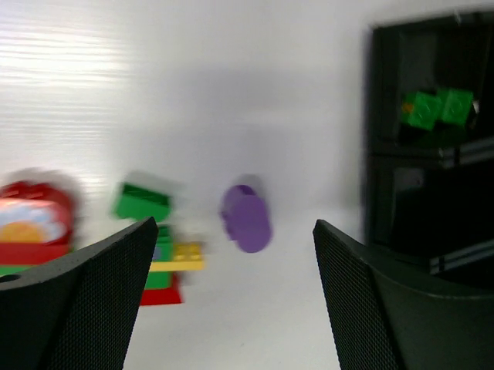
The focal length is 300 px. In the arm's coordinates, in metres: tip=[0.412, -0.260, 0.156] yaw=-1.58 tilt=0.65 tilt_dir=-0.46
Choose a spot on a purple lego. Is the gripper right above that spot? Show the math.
Purple lego: at (244, 210)
Where the gripper would land: (192, 160)
Offset right in the picture ≈ 0.042 m
Offset up in the picture ≈ -0.044 m
Picture right, in the arm's axes = (cos(yaw), sin(yaw)) = (cos(-1.58), sin(-1.58)) = (-0.009, -1.000)
Picture up, in the arm's axes = (-sin(yaw), cos(yaw)) = (1.000, -0.009)
Move = offset right × picture right + offset up × picture up = 0.042 × (-0.009, -1.000) + (-0.044) × (1.000, -0.009) = (-0.044, -0.042) m
Goal = tip + move = (0.412, -0.260) + (-0.044, -0.042) = (0.368, -0.302) m
Length of the move = √((-0.044)² + (-0.042)²) = 0.061 m
Lined up (within 0.02 m)? 0.061 ≥ 0.02, so no
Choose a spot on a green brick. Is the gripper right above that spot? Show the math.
Green brick: at (426, 111)
Where the gripper would land: (192, 160)
Offset right in the picture ≈ 0.245 m
Offset up in the picture ≈ 0.045 m
Picture right, in the arm's axes = (cos(yaw), sin(yaw)) = (cos(-1.58), sin(-1.58)) = (-0.009, -1.000)
Picture up, in the arm's axes = (-sin(yaw), cos(yaw)) = (1.000, -0.009)
Move = offset right × picture right + offset up × picture up = 0.245 × (-0.009, -1.000) + 0.045 × (1.000, -0.009) = (0.043, -0.245) m
Goal = tip + move = (0.412, -0.260) + (0.043, -0.245) = (0.455, -0.505) m
Length of the move = √(0.043² + (-0.245)²) = 0.249 m
Lined up (within 0.02 m)? 0.249 ≥ 0.02, so no
